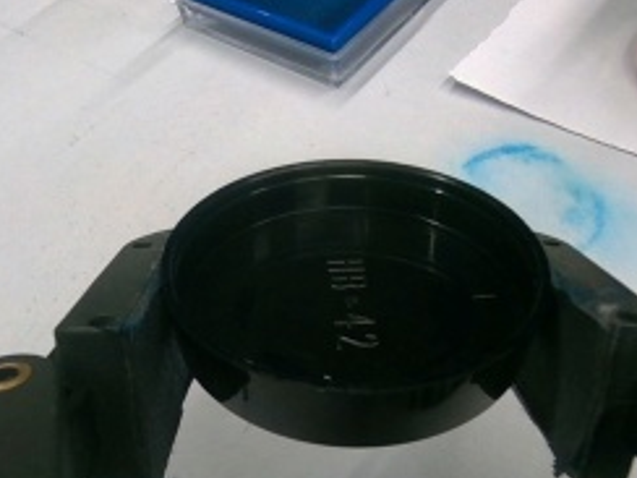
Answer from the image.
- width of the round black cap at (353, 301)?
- about 2.3 inches
